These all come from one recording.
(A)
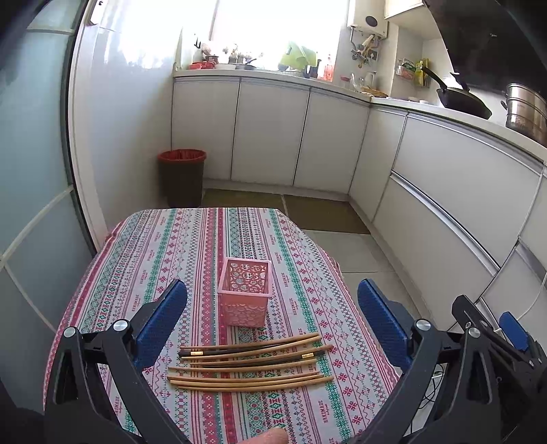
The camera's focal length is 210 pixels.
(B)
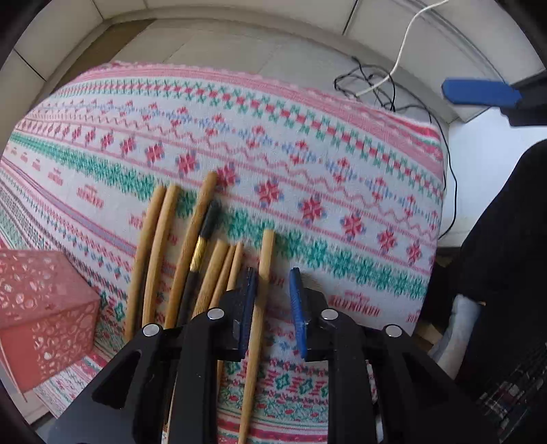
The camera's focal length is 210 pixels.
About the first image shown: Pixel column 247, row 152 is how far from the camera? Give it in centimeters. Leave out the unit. 122.9
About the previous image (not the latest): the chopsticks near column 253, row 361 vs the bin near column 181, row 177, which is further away bin
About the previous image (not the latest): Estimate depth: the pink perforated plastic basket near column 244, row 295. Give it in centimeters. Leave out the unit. 28.3
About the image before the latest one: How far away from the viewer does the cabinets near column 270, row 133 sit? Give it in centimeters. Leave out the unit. 117.4
